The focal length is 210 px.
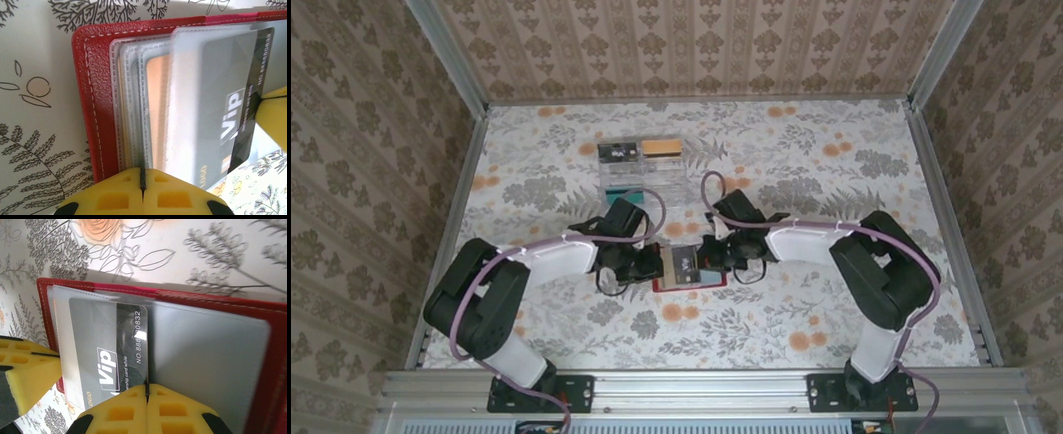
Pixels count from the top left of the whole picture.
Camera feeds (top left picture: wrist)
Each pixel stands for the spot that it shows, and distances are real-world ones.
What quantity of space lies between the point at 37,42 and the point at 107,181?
55mm

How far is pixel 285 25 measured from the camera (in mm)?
114

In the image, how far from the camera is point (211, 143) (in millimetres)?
106

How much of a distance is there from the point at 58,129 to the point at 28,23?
1.48 inches

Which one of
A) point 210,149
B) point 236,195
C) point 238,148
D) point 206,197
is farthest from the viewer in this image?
point 236,195

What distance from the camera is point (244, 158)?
141mm

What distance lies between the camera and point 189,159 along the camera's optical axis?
0.100 m

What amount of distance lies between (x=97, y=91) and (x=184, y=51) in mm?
35

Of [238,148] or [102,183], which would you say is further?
[238,148]

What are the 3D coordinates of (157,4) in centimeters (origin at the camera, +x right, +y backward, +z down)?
(0.5, -8.2, -4.2)

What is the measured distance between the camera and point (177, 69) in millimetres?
78

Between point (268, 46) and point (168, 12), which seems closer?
point (168, 12)

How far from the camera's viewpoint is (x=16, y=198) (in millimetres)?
77

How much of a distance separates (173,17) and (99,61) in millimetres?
42

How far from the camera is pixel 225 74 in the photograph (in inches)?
3.69

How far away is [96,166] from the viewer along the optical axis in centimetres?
8.1

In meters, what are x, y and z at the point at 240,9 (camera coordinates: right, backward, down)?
(0.051, -0.107, -0.051)
